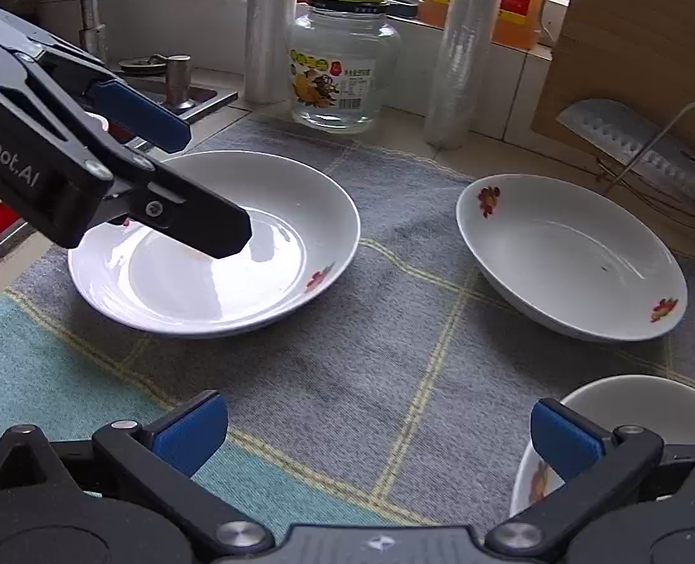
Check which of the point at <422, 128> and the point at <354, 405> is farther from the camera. the point at <422, 128>
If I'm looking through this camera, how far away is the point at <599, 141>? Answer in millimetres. about 364 millimetres
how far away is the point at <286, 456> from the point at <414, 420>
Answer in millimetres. about 65 millimetres
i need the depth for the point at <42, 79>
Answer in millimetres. about 109 millimetres
